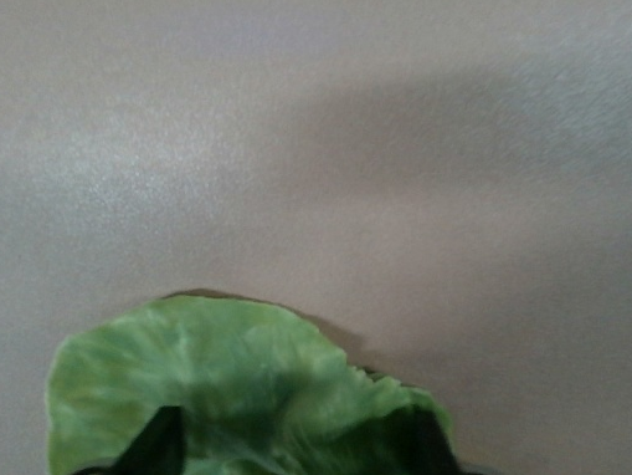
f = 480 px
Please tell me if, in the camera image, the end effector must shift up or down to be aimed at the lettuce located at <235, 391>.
up

